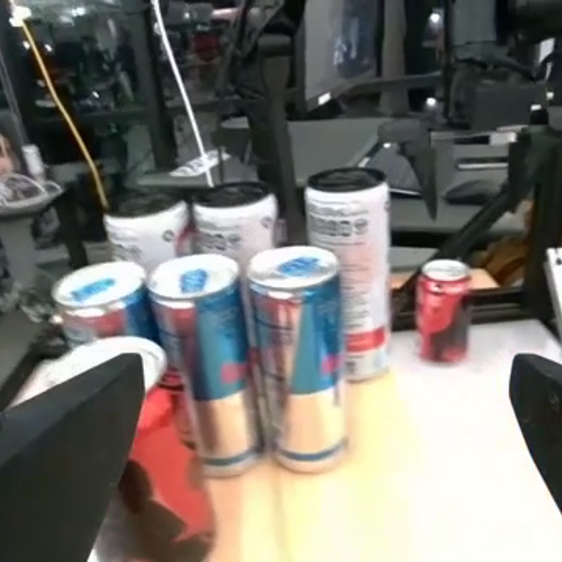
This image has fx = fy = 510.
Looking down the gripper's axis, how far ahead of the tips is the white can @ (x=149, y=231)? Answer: 22.4 centimetres.
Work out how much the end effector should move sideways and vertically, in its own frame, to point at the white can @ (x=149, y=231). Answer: 9.4 centimetres to the left, 2.4 centimetres down.
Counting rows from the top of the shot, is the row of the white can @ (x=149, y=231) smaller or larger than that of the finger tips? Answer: Smaller.
